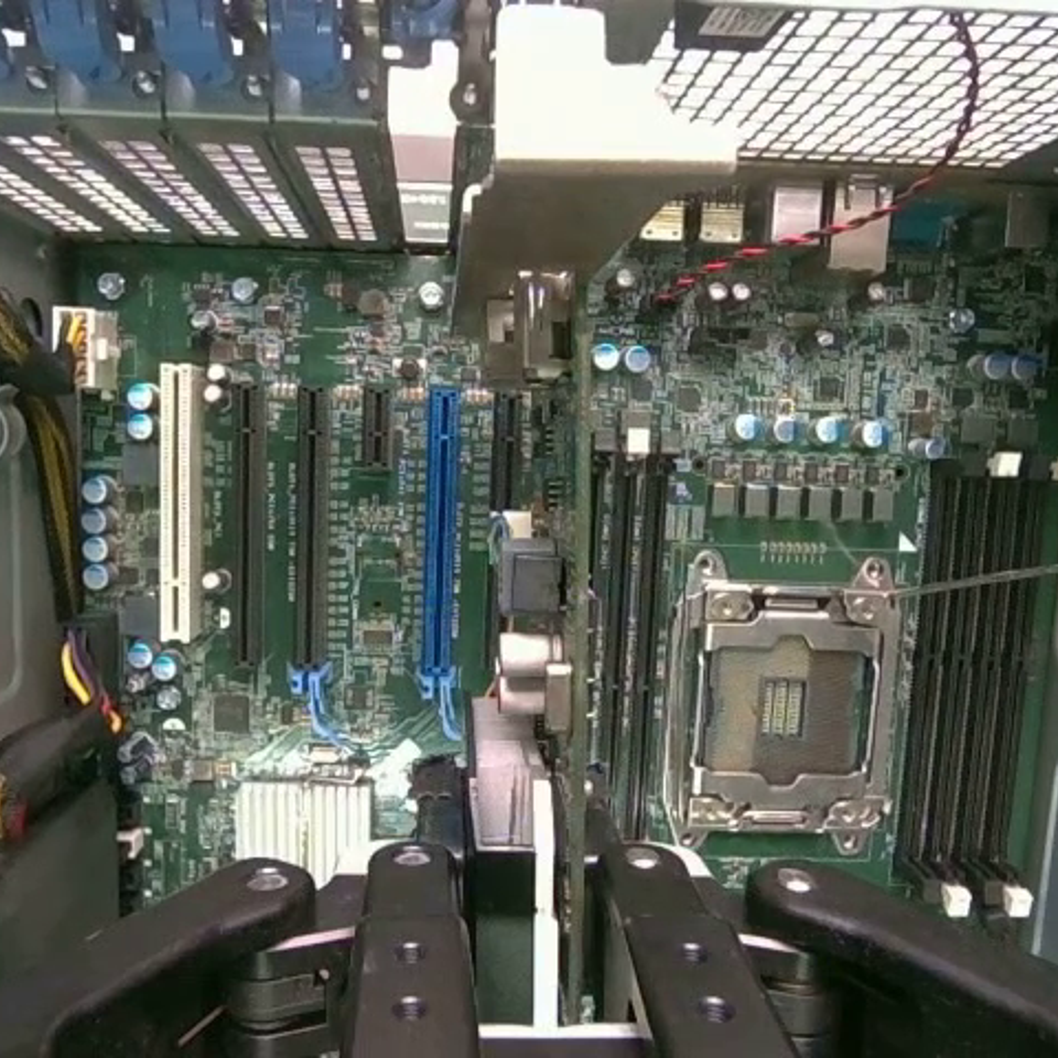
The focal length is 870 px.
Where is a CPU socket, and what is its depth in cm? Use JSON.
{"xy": [781, 671], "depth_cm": 28.4}
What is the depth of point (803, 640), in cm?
28.2
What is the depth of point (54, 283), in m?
0.264
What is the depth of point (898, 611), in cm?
28.3
